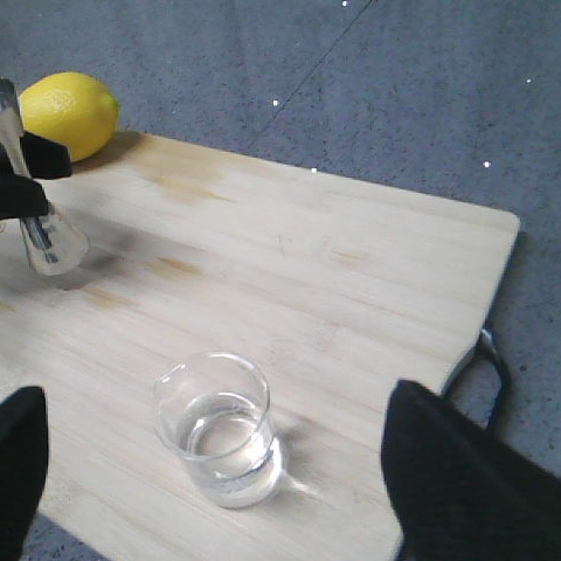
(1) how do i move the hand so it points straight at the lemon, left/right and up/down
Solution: Left: 109 mm, up: 33 mm.
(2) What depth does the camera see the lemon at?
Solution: 418 mm.
